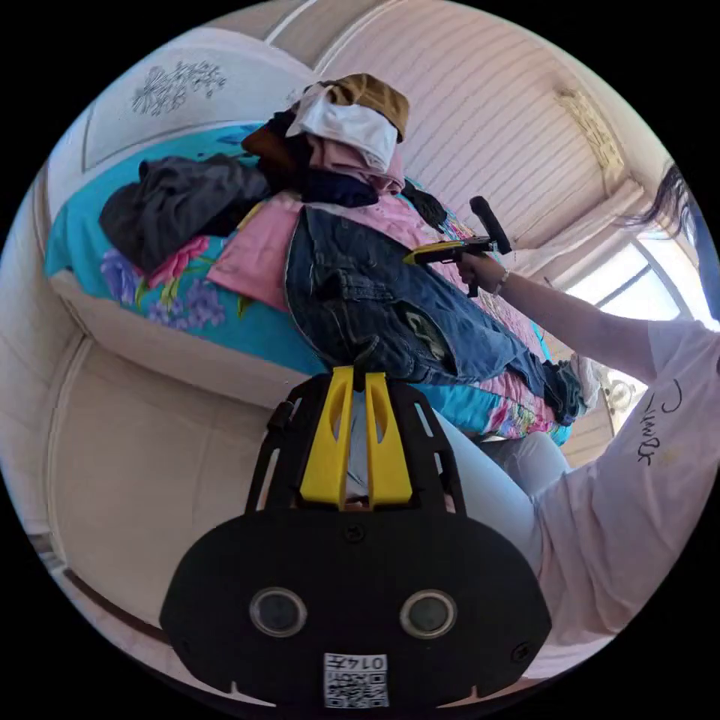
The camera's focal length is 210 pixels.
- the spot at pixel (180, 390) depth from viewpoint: 25.7 in
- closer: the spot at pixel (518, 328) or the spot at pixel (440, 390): the spot at pixel (440, 390)
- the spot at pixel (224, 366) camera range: 14.8 in
